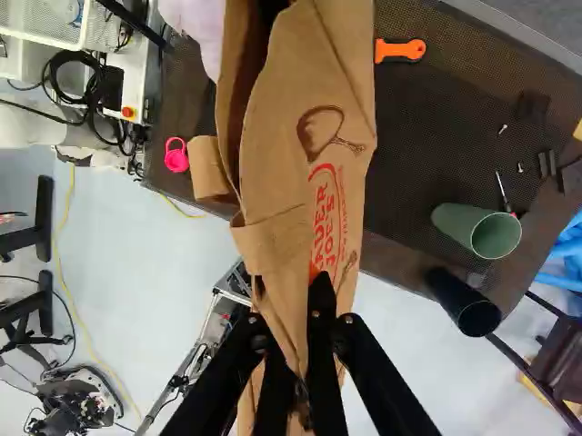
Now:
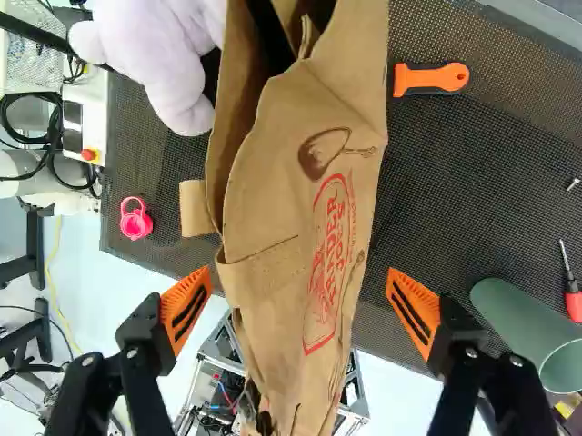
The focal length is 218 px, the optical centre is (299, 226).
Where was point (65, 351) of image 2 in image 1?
[66, 324]
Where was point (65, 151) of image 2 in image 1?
[105, 109]
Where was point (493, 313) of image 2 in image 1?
[445, 220]
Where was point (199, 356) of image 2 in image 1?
[215, 290]
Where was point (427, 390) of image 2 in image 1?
[410, 351]
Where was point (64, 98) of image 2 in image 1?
[108, 64]
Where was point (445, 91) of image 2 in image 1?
[409, 59]
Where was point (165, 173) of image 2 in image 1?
[202, 119]
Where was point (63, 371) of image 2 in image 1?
[64, 344]
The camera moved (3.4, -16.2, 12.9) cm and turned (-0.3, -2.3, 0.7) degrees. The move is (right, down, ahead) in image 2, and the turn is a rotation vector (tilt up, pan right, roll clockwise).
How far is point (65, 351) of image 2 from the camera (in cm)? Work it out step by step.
In image 1: (66, 324)
Lens distortion: too large to triangulate
Depth ≈ 151.3 cm
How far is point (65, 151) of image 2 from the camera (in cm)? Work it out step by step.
In image 1: (105, 109)
Lens distortion: too large to triangulate
Depth ≈ 55.3 cm
